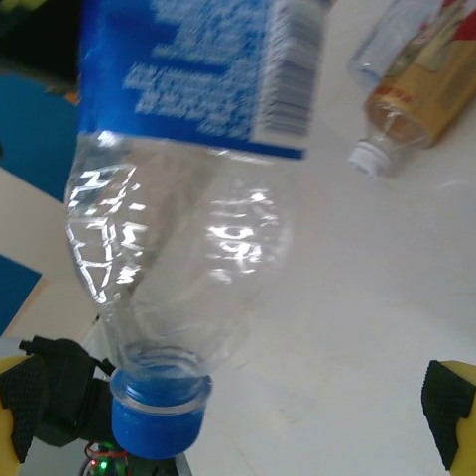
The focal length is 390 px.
Input: Which vertical direction in the image should the gripper move in to line up with the amber bottle?
Output: Up.
Input: With the blue cap @ <162, 416> as the goal, is the required motion of the amber bottle to the left or to the right in the image?
Output: Left.
Input: Which is it for the blue cap @ <162, 416> to reach the amber bottle: farther from the camera, or closer to it?
Output: Farther.
Input: For moving the blue cap @ <162, 416> to the amber bottle, state the direction in the image: up or down.
Output: Up.
